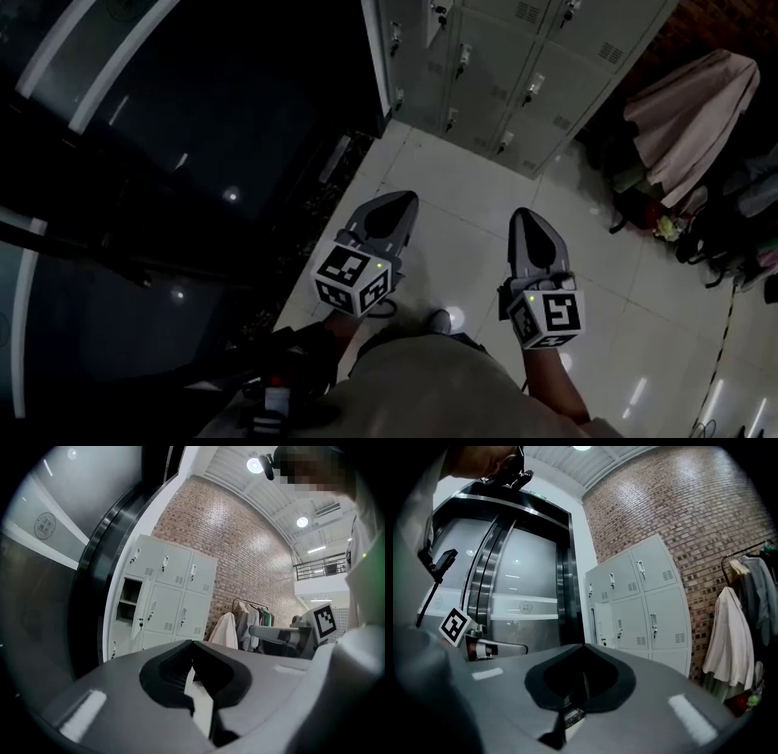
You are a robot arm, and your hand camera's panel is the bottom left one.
I want the one farther from the camera, the spot at pixel [142, 624] or the spot at pixel [156, 658].
Answer: The spot at pixel [142, 624]
How far away from the viewer does the spot at pixel [172, 656] sit? No need to be exact.
Answer: 3 inches
From this vantage point, how far off is the spot at pixel [235, 664]? No need to be exact.
Answer: 2 inches
If I drew a straight line from the spot at pixel [172, 656] to the spot at pixel [142, 624], how long would it be? No need to be exact.
Answer: 30 inches
